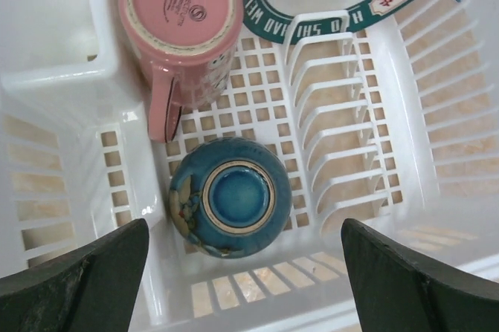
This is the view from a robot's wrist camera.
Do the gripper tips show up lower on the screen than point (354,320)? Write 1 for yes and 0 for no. 0
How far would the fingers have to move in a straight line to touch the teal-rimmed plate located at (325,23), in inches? about 10.9 in
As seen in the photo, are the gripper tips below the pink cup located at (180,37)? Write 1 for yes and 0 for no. 1
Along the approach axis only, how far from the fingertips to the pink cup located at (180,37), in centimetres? about 13.7 cm
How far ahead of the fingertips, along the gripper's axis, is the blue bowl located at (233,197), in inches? about 3.3 in
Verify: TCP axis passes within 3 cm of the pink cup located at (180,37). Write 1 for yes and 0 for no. 0
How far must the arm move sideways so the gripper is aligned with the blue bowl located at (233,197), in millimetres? left: 13 mm
